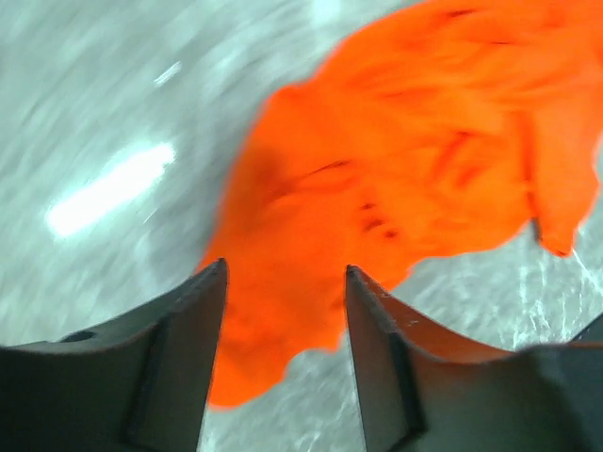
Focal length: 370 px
Q: Please tell me the depth of point (449,264) as seen from the camera.
1) 746 mm
2) 1101 mm
3) 505 mm
4) 342 mm
A: 4)
Q: How far back from point (232,59) is point (520,189) along the optical axis?
1) 44 mm
2) 82 mm
A: 2)
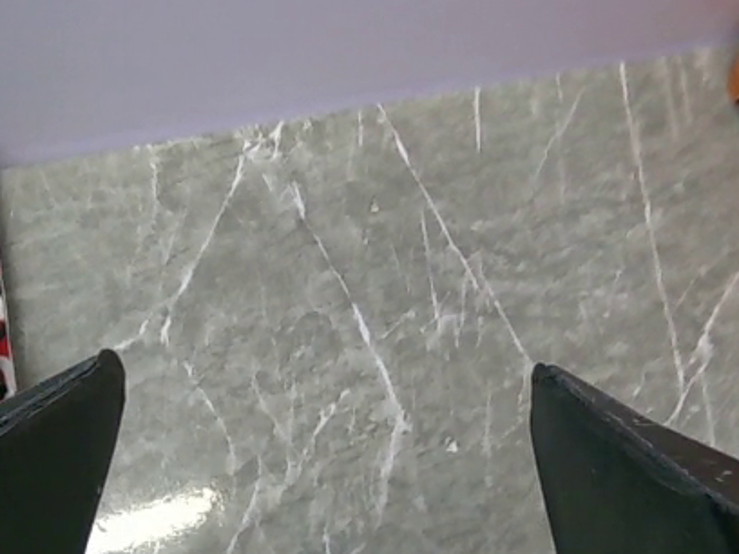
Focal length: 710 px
Q: Please tell me the depth of point (192,382) as seen from the camera.
1) 500 mm
2) 339 mm
A: 1)
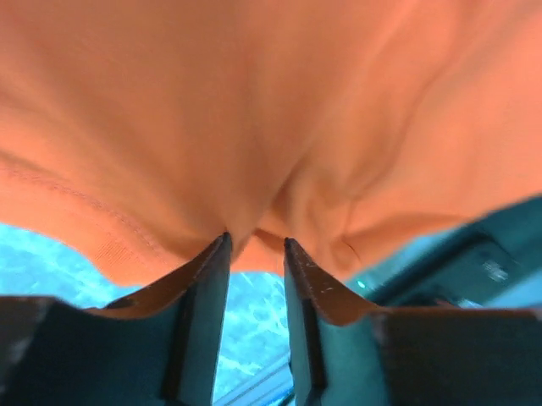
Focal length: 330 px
Q: Please tell me the depth of point (143,112) as seen from the camera.
1) 40 mm
2) 58 mm
3) 84 mm
4) 121 mm
A: 4)
